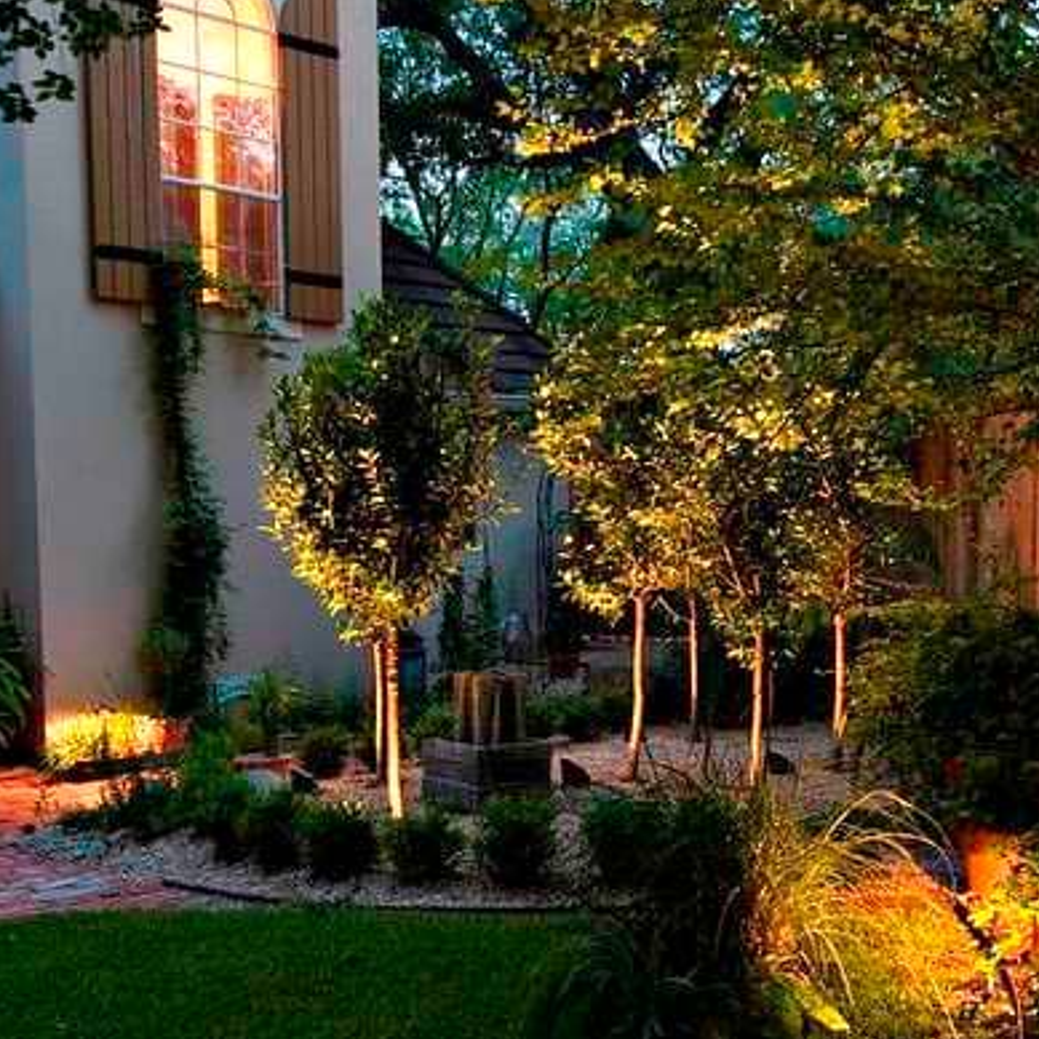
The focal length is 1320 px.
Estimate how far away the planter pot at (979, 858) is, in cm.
445.7
